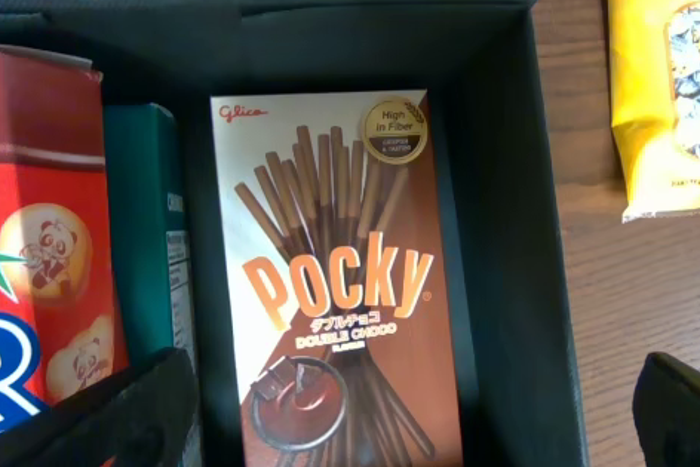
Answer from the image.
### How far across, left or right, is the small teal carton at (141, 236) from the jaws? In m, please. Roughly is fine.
left: 0.08 metres

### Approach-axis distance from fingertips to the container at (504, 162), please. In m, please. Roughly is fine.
roughly 0.07 metres

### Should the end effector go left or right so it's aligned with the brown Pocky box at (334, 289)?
left

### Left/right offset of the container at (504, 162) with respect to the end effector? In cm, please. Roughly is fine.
right: 3 centimetres

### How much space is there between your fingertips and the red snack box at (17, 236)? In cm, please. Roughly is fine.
roughly 8 centimetres

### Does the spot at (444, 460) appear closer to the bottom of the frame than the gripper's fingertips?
yes

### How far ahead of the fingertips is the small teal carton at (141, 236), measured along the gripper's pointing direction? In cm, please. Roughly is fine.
roughly 5 centimetres

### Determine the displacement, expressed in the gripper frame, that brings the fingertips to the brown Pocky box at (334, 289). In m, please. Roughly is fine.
left: 0.03 metres, down: 0.03 metres and forward: 0.07 metres

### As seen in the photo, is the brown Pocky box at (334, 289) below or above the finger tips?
above

